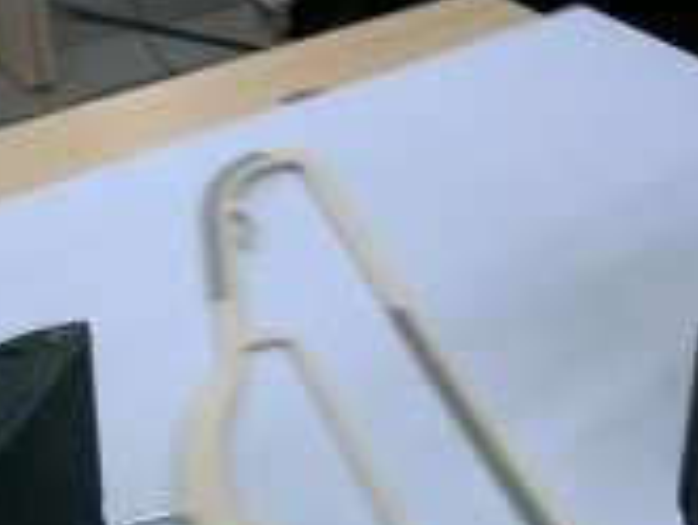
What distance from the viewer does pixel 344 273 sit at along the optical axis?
43.6 cm

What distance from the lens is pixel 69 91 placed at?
1859 millimetres

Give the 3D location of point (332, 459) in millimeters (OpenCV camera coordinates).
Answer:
(-7, 76, 348)

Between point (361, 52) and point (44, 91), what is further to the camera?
point (44, 91)

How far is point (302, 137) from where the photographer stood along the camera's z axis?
1.736 feet

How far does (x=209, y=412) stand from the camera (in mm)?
358

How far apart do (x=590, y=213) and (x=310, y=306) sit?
6.79 inches

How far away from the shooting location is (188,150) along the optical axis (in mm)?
507

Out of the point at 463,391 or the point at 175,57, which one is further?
the point at 175,57

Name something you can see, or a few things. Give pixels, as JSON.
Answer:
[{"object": "hanger", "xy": [209, 463]}]

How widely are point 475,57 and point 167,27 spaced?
1.632 m

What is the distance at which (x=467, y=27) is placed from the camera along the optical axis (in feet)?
2.354

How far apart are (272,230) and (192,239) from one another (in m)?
0.040

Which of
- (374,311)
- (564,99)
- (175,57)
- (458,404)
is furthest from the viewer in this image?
(175,57)

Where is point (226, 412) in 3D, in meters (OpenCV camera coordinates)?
(-0.049, 0.060, 0.360)

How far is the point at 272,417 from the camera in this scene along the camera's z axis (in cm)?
36.2

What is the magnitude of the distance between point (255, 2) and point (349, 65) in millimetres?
1656

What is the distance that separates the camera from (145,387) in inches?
14.46
